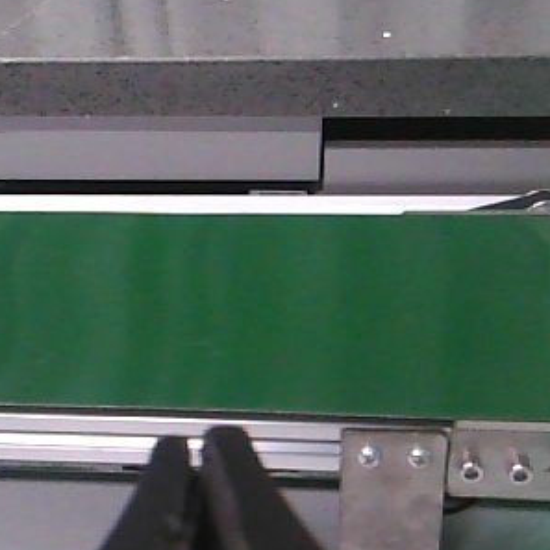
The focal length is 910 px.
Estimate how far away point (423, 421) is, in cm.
29.5
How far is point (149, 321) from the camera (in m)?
0.353
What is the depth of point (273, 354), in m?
0.330
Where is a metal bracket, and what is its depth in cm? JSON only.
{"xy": [393, 467], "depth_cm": 29.8}
